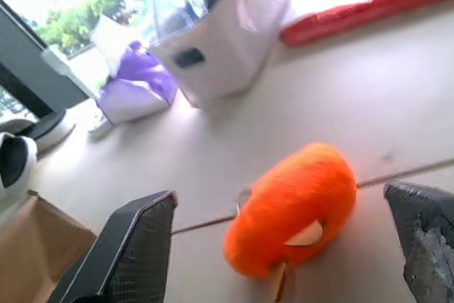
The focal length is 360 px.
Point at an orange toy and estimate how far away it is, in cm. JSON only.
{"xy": [294, 205], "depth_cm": 18.1}
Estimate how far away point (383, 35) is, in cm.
30.5
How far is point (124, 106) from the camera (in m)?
0.468
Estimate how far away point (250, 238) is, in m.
0.187
